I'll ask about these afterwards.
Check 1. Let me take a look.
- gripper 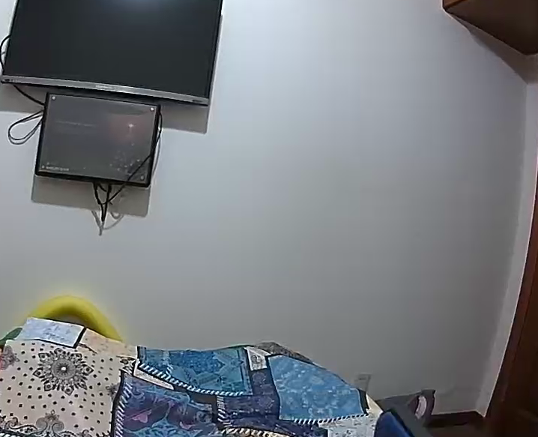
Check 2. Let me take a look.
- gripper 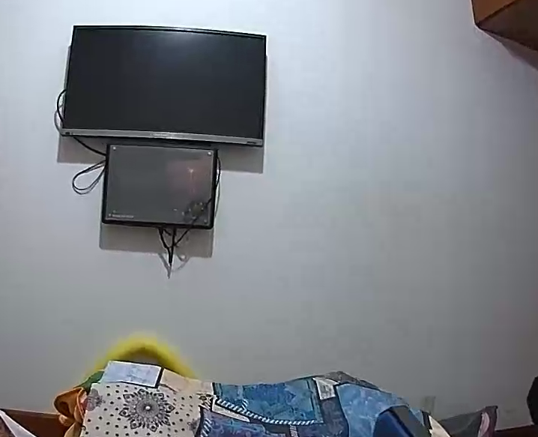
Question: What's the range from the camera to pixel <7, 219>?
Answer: That's 153cm.

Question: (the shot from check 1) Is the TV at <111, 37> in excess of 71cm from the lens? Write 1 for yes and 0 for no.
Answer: 1

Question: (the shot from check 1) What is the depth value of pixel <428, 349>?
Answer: 207cm, roughly.

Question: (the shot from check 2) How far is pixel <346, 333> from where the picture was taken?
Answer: Its depth is about 180cm.

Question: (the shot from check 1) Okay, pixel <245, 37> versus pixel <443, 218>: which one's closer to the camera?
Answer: Pretty sure it's pixel <245, 37>.

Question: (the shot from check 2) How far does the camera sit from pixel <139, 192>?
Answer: Maybe 156cm.

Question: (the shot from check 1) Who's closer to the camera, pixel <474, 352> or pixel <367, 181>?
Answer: Pixel <367, 181> is nearer the lens.

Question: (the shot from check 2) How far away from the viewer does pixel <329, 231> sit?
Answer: That's 179cm.

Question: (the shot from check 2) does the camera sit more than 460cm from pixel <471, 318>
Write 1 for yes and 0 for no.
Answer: 0

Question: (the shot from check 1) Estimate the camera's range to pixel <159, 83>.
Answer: Approximately 151cm.

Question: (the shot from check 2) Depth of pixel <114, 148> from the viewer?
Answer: I'd estimate 155cm.

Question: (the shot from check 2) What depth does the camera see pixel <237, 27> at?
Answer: I'd estimate 174cm.

